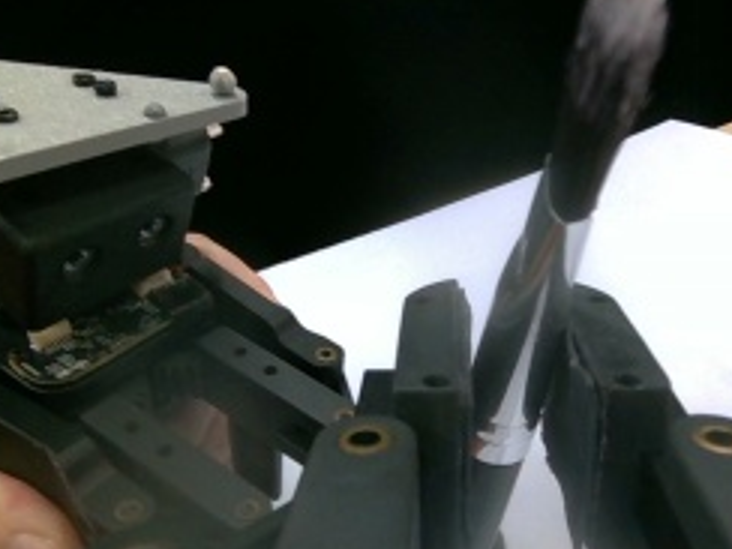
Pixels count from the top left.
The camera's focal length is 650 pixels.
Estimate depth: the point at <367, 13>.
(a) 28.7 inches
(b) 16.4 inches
a
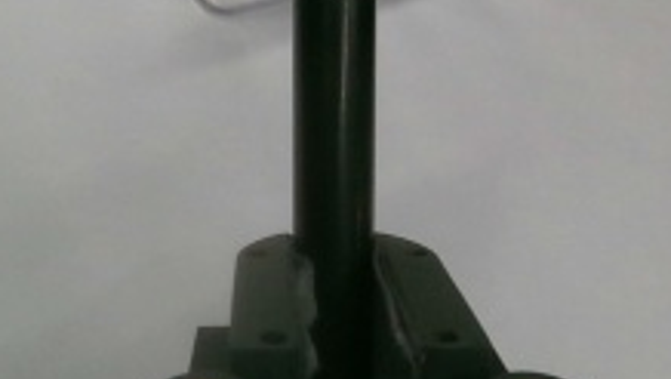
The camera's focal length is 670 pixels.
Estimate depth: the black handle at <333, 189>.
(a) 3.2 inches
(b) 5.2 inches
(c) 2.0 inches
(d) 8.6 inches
a
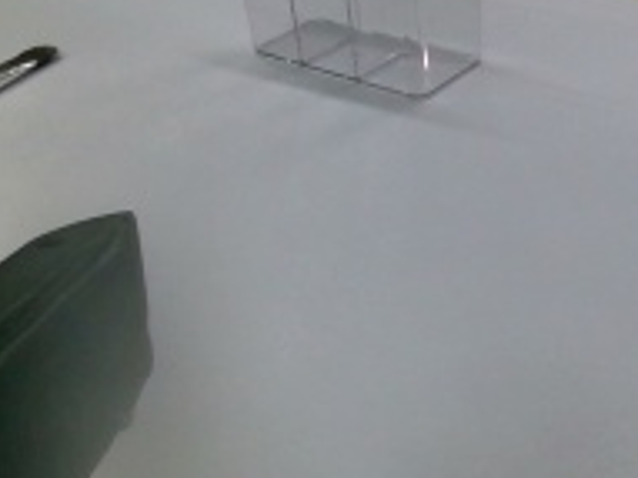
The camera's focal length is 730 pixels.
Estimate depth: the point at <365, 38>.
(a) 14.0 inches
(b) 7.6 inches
a
